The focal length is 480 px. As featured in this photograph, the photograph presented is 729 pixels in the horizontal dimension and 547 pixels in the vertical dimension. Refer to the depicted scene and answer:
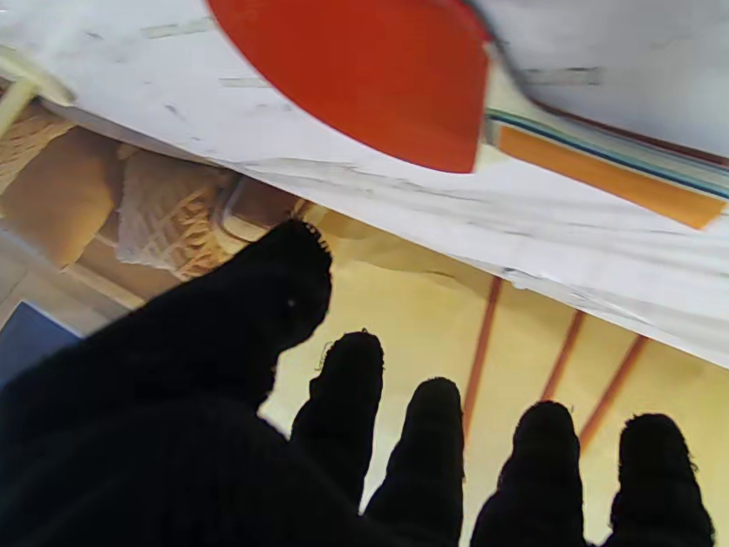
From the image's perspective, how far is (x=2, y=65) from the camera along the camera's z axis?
53.0 cm

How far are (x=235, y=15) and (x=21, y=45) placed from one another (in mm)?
330

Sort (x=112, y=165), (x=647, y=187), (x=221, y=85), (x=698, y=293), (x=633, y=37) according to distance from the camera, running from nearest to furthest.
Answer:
(x=633, y=37), (x=647, y=187), (x=698, y=293), (x=221, y=85), (x=112, y=165)

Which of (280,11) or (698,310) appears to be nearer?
(280,11)

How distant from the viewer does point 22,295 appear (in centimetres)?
69.7

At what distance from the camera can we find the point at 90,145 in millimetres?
778

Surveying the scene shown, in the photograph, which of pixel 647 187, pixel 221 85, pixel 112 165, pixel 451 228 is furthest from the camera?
pixel 112 165

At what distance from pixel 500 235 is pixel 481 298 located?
0.584 ft

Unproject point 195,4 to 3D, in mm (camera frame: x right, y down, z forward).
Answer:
(-87, -139, 249)

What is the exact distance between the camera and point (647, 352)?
46.0 cm

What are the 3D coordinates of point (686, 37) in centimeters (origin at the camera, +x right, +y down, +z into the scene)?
(9.6, -7.0, 13.7)

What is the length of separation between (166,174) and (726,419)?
0.73 metres

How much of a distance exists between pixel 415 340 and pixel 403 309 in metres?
0.04

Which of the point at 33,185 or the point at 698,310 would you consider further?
the point at 33,185

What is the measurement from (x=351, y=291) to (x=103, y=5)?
1.143ft

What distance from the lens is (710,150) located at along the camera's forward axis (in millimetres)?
173

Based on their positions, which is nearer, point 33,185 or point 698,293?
point 698,293

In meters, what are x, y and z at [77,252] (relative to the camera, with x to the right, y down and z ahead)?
(-0.407, -0.030, 0.689)

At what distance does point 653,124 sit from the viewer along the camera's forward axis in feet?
0.57

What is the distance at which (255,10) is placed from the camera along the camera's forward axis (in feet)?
0.72

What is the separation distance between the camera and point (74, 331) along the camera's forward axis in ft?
2.07

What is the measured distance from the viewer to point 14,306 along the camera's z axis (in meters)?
0.69

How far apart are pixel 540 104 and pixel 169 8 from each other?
0.21m
